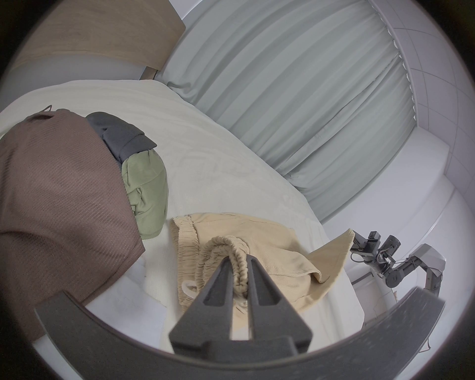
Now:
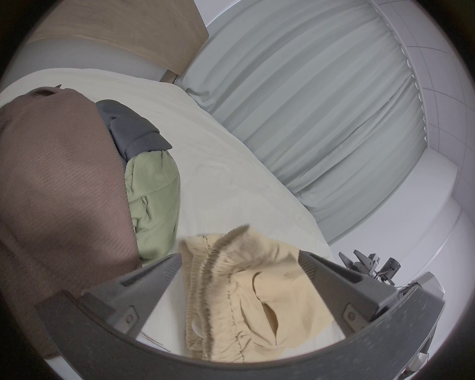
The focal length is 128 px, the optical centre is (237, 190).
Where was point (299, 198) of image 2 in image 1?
[289, 179]
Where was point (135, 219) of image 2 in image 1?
[134, 205]
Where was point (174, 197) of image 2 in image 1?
[161, 186]
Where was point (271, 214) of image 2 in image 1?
[255, 195]
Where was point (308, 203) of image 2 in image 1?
[298, 184]
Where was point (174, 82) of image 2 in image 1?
[154, 77]
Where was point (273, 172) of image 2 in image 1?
[261, 156]
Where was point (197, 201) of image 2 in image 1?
[182, 188]
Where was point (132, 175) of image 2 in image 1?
[127, 173]
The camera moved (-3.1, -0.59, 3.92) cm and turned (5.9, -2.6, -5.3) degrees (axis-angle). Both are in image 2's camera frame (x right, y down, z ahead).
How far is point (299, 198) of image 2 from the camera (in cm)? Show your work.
In image 1: (289, 179)
Lens distortion: small
Without the rotation = (289, 179) rotated by (-5.9, 2.6, 5.3) degrees = (296, 197)
Parallax in x = 296 - 299 = -3 px, too small to triangulate
Depth ≈ 131.2 cm
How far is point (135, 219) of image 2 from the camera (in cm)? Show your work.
In image 1: (134, 205)
Lens distortion: too large to triangulate
Depth ≈ 10.0 cm
